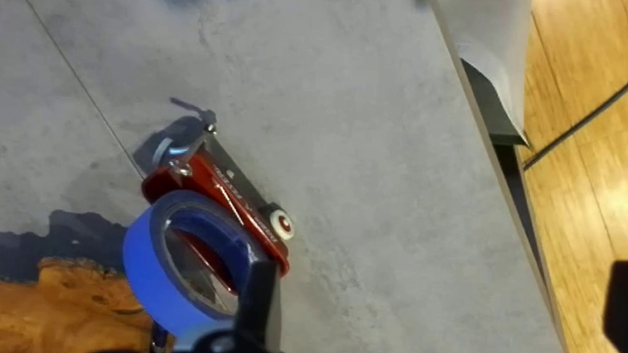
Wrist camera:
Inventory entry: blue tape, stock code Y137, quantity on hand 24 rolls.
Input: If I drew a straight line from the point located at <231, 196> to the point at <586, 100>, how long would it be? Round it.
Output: 90 cm
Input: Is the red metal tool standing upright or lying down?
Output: Lying down
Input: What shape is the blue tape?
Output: A round ring
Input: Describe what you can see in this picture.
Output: A grey tabletop holds a roll of blue tape, a red metal tool with a small white wheel, and something orange-brown in the lower left corner. To the right, past the table's edge, there is a wood-look floor with a dark cable across it. Dark, blurry parts show at the bottom and right edges of the picture.
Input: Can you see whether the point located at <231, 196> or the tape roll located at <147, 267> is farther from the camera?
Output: The point located at <231, 196>
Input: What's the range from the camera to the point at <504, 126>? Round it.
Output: 70 cm
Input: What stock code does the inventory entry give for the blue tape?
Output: The stock code for the blue tape is Y137.
